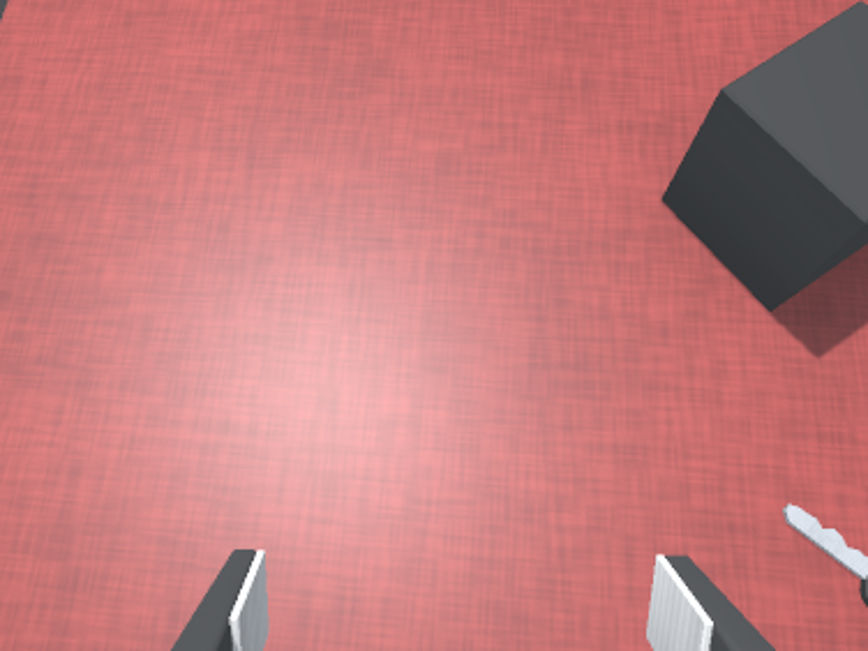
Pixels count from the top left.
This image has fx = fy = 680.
offset to the block at [822, 151], gripper frame (mm; positive means right and up and forward): 111, 78, 108
horizontal and vertical fingertip correction for the spot at [70, 174] (mm; count right and up as positive): -145, 75
the spot at [282, 481] fingertip range (mm): 127
